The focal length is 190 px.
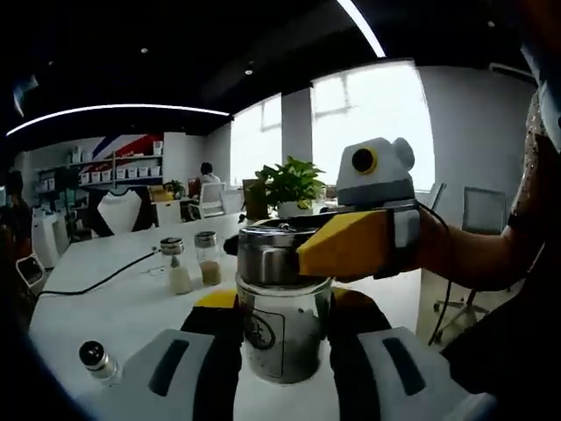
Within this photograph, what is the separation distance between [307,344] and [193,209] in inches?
116.44

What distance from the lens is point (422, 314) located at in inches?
36.19

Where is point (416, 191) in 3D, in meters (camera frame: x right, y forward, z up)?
(1.580, 1.821, 0.207)

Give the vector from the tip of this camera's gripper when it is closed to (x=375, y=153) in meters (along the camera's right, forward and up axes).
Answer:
(0.084, 0.024, 0.101)

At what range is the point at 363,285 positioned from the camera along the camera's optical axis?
38.7cm

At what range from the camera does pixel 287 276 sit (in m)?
0.070

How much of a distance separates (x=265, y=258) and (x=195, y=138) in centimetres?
600.0

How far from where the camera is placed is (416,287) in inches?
13.08

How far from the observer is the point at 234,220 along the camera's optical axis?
3.716ft

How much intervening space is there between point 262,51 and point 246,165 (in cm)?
247.7

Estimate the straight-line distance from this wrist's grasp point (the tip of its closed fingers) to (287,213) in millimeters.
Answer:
861

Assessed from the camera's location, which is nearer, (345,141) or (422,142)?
(422,142)

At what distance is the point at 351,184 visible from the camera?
170 millimetres

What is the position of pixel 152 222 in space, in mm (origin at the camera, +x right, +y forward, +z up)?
(-842, 940, -85)

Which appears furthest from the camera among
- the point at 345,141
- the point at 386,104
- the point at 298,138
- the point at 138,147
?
the point at 138,147

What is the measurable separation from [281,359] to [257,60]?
3130mm

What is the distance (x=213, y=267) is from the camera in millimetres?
399

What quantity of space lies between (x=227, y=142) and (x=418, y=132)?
13.697 ft

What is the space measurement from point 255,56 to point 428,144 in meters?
2.651

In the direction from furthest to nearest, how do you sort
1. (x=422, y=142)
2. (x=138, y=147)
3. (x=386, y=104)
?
(x=138, y=147)
(x=386, y=104)
(x=422, y=142)

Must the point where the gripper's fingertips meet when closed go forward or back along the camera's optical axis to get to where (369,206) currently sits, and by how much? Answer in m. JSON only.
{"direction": "forward", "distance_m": 0.035}

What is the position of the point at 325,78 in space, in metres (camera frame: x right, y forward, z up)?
(0.638, 2.403, 2.115)

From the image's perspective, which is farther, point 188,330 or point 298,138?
point 298,138

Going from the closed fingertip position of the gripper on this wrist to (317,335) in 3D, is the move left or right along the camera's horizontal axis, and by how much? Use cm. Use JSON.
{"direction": "right", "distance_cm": 1.9}

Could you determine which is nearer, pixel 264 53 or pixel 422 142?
pixel 422 142

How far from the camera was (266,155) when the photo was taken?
11.474 feet

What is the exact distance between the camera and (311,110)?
2646 mm
